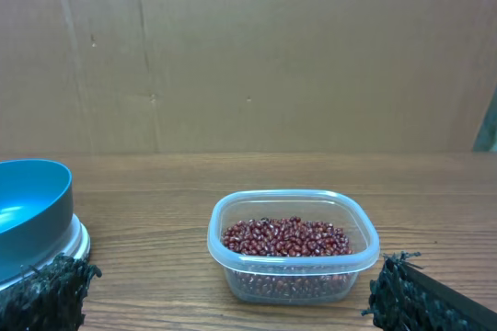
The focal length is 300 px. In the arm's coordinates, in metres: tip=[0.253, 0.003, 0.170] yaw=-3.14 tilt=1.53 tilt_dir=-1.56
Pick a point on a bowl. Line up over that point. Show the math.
Bowl: at (7, 198)
Where the gripper would land: below the picture
Gap right in the picture ≈ -0.286 m
Gap up in the picture ≈ 0.235 m
Picture right, in the arm's axes = (cos(yaw), sin(yaw)) = (cos(-3.14), sin(-3.14)) = (-1.000, -0.002)
Picture up, in the arm's axes = (-sin(yaw), cos(yaw)) = (0.002, -1.000)
Move = gap right · picture right + gap up · picture up = -0.286 · (-1.000, -0.002) + 0.235 · (0.002, -1.000) = (0.286, -0.234) m
Target = tip + move = (0.253, 0.003) + (0.286, -0.234) = (0.539, -0.231) m
Length of the move = √(0.286² + (-0.234)²) = 0.370 m
Lined up to begin with (within 0.02 m)? 0.370 ≥ 0.02, so no
